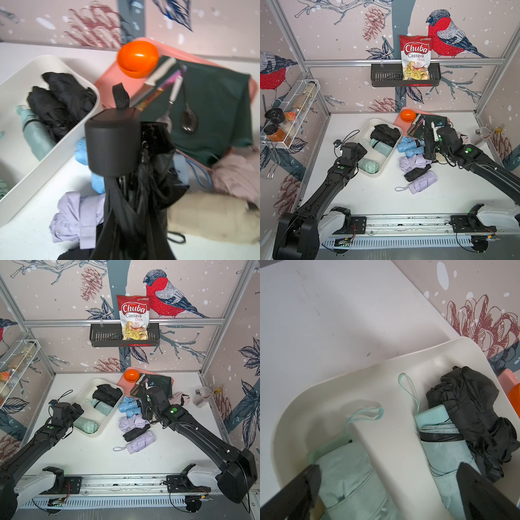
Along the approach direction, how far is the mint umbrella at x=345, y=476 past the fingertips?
Close to 29 millimeters.
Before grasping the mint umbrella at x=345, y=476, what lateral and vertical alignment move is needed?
The move is 43 millimeters to the left and 50 millimeters down.
